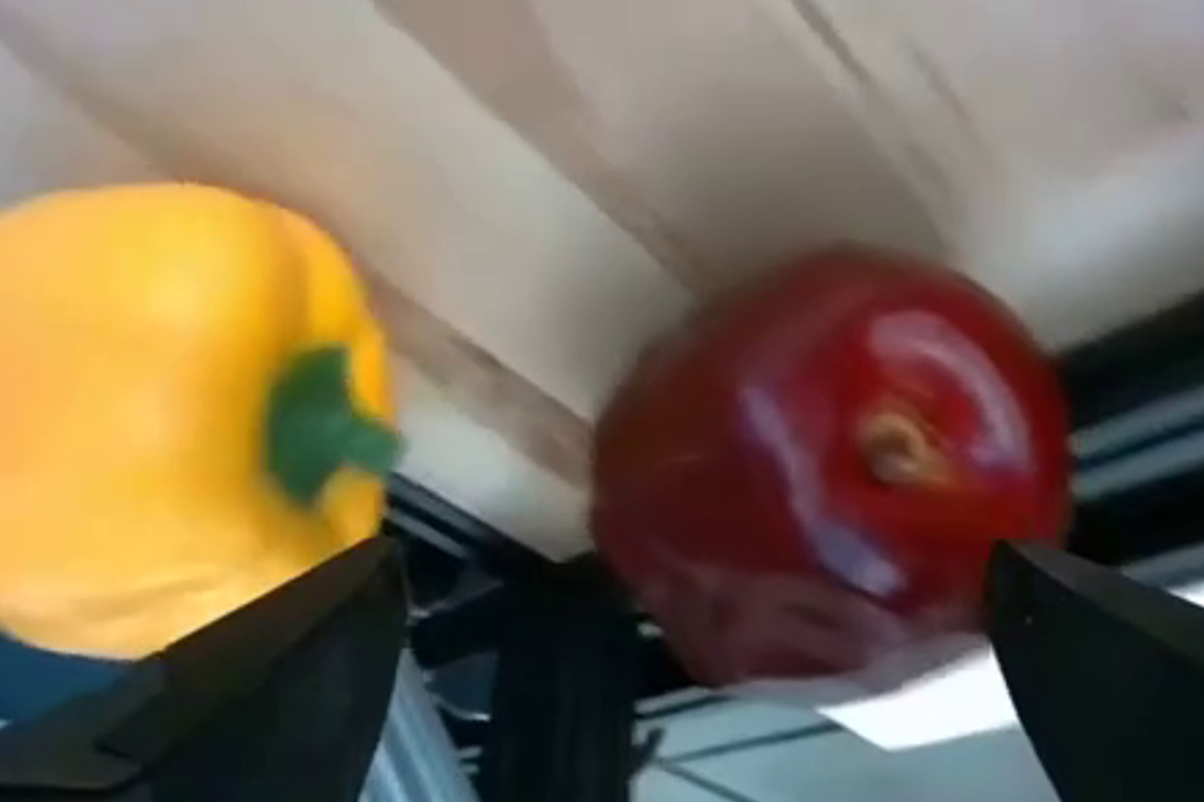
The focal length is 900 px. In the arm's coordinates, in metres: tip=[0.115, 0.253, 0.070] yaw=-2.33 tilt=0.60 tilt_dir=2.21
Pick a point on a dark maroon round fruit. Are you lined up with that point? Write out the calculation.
Dark maroon round fruit: pixel (834, 468)
Spot straight below the gripper: (741, 338)
Gap right in the image ≈ 0.015 m
Gap up in the image ≈ -0.010 m
Image right, in the arm's axes = (cos(yaw), sin(yaw)) = (cos(-2.33), sin(-2.33)) = (-0.688, -0.725)
Image up, in the arm's axes = (-sin(yaw), cos(yaw)) = (0.725, -0.688)
Move = gap right × image right + gap up × image up = 0.015 × (-0.688, -0.725) + (-0.010) × (0.725, -0.688) = (-0.018, -0.004) m
Goal = tip + move = (0.115, 0.253) + (-0.018, -0.004) = (0.097, 0.249) m
Distance to move = √((-0.018)² + (-0.004)²) = 0.018 m
Lined up (within 0.02 m)? 0.018 < 0.02, so yes
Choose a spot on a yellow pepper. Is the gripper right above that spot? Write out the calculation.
Yellow pepper: pixel (92, 416)
Spot straight below the gripper: (741, 338)
Gap right in the image ≈ -0.091 m
Gap up in the image ≈ -0.002 m
Image right, in the arm's axes = (cos(yaw), sin(yaw)) = (cos(-2.33), sin(-2.33)) = (-0.688, -0.725)
Image up, in the arm's axes = (-sin(yaw), cos(yaw)) = (0.725, -0.688)
Move = gap right × image right + gap up × image up = -0.091 × (-0.688, -0.725) + (-0.002) × (0.725, -0.688) = (0.061, 0.067) m
Goal = tip + move = (0.115, 0.253) + (0.061, 0.067) = (0.176, 0.320) m
Distance to move = √(0.061² + 0.067²) = 0.091 m
Lined up (within 0.02 m)? 0.091 ≥ 0.02, so no
